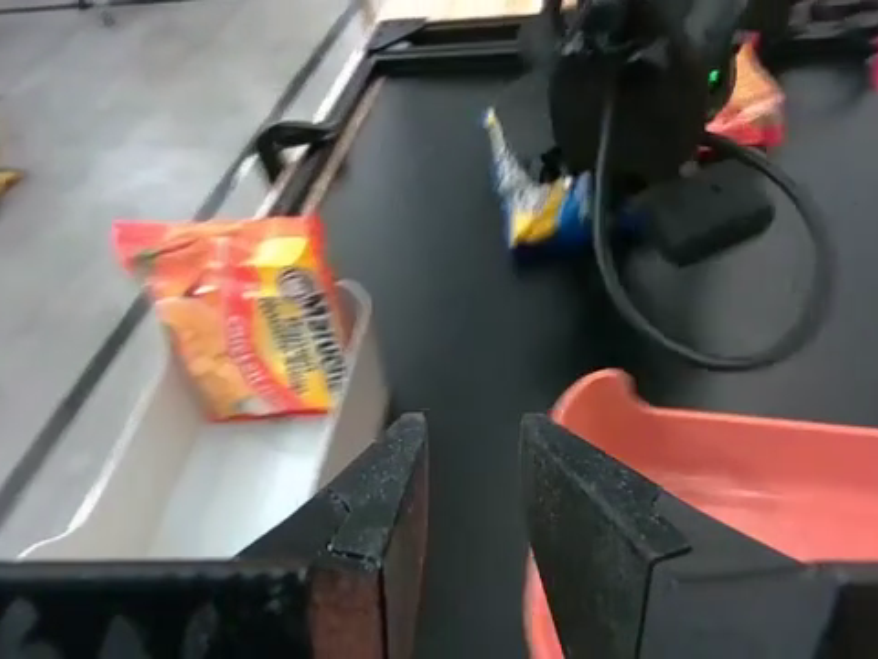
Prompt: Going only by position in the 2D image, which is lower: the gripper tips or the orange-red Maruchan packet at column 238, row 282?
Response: The gripper tips.

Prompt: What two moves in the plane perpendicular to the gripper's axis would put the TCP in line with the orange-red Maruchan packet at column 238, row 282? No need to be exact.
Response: Left 11 cm; down 3 cm.

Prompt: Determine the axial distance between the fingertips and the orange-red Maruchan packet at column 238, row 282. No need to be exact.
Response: 21 cm.

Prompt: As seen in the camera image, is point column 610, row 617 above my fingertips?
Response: No.

